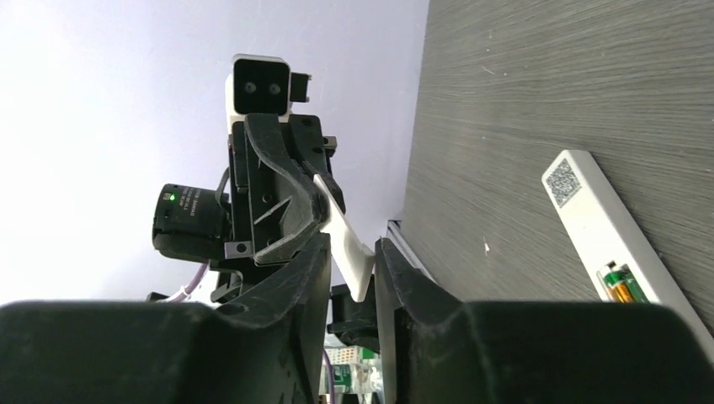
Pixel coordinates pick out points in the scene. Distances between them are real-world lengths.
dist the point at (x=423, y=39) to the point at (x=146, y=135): 544 mm
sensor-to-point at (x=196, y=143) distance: 703 mm
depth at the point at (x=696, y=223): 195 mm
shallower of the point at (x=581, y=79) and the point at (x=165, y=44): The point at (x=581, y=79)
